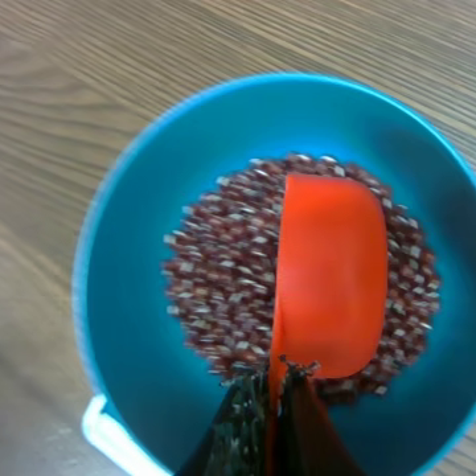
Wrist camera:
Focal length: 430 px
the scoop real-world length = 0.052 meters
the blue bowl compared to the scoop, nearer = The scoop
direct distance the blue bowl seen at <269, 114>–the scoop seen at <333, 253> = 0.103 meters
